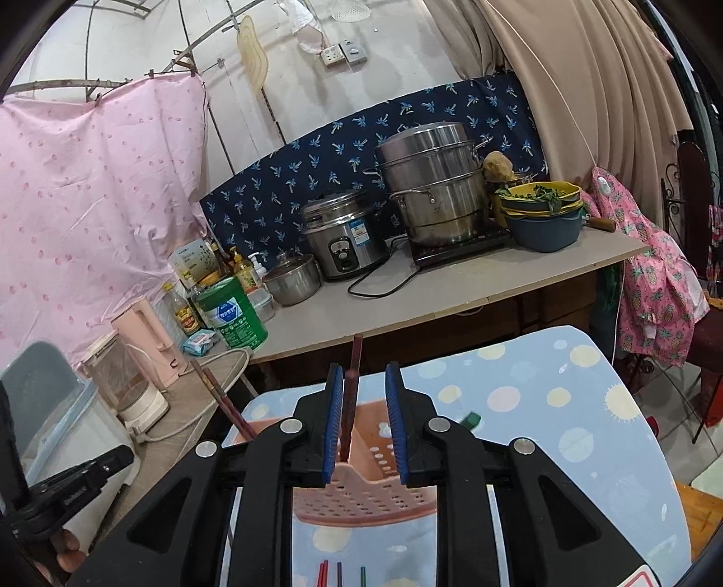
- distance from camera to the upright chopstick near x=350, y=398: 22.6 cm.
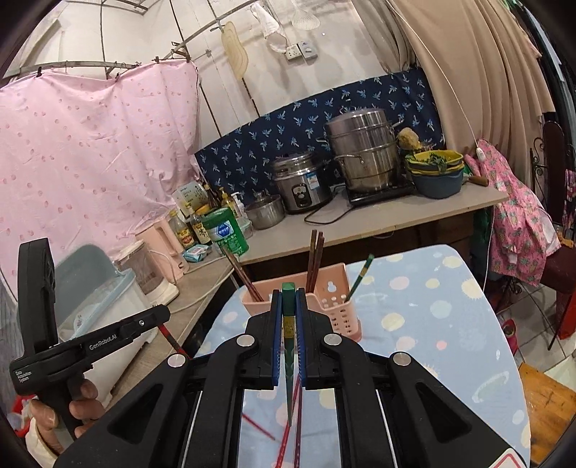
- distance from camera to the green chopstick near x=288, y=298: 11.6 cm.
